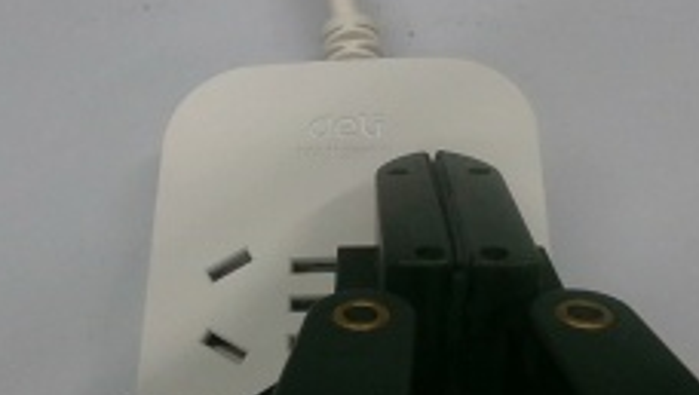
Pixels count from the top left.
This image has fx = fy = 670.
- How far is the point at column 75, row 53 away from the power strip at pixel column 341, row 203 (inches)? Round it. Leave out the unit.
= 4
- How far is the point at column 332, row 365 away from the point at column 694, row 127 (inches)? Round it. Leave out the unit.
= 5
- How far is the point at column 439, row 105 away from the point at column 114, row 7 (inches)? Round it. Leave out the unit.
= 4
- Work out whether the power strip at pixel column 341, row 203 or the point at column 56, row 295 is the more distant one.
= point at column 56, row 295
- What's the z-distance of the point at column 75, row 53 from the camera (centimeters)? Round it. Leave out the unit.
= 18
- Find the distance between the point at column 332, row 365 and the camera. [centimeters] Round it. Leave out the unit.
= 7
